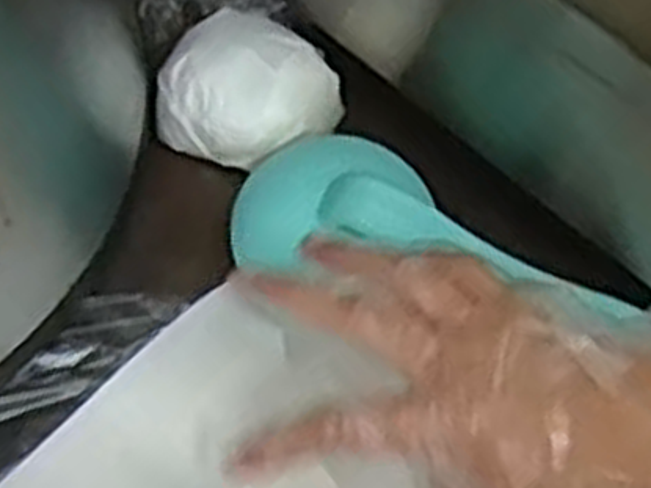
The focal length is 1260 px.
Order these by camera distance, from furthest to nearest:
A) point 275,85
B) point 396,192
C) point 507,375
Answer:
point 275,85 > point 396,192 > point 507,375

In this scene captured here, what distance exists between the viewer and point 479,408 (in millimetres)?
428

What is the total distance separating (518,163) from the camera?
23.72 inches

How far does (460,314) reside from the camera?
460 millimetres

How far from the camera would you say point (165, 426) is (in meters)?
0.571

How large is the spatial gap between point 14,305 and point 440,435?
8.47 inches

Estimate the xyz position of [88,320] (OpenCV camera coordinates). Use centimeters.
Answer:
(-11.4, 3.7, 60.5)

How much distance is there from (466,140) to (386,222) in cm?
9.0

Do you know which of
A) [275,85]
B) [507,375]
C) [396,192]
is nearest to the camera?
[507,375]

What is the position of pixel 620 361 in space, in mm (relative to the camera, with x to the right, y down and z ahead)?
(100, 40, 437)

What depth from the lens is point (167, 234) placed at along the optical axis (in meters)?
0.643

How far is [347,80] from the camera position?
63.6 centimetres

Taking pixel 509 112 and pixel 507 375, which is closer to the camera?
pixel 507 375

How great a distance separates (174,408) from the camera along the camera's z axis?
1.882 feet

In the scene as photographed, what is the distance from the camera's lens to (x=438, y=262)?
0.482 metres

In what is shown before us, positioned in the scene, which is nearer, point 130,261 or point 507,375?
point 507,375

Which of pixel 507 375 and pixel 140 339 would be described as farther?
pixel 140 339

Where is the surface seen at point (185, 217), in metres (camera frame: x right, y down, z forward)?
(-0.072, -0.014, 0.648)

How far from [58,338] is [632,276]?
270 millimetres

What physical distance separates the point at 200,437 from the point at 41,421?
80mm

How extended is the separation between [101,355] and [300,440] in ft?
0.612

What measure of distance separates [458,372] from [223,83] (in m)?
0.237

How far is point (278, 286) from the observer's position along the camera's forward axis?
46.6cm
